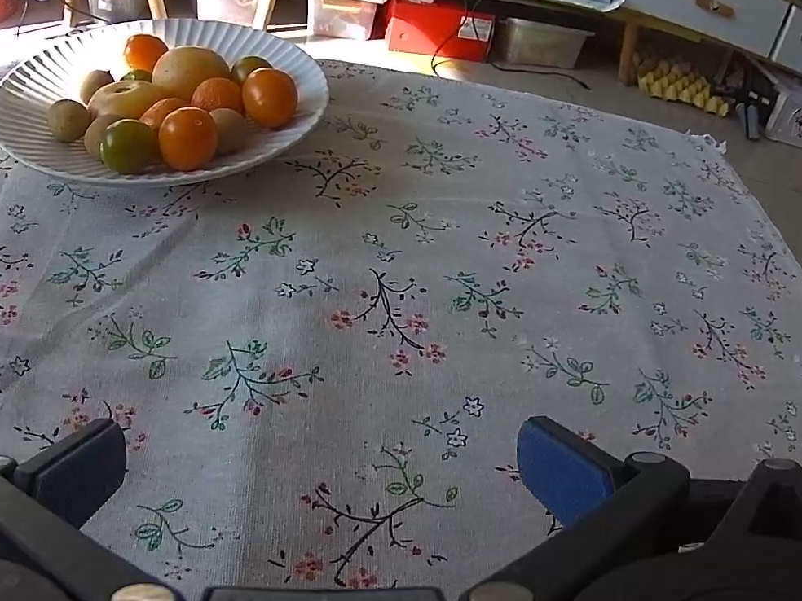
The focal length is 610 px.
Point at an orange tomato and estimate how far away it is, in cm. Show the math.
Location: (187, 134)
Endpoints: (158, 138), (218, 138)
Size in pixels = 218 - 158 = 60 px
Physical size ≈ 2.9 cm
Distance from the camera = focal length × physical size / size in pixels = 610 × 2.9 / 60 = 29.5 cm
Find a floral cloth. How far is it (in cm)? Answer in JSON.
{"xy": [319, 344], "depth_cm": 26.0}
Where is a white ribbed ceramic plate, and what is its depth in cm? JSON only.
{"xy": [51, 76], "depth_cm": 36.2}
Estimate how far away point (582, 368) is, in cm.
26.8
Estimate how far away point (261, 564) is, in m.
0.189
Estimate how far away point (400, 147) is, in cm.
38.6
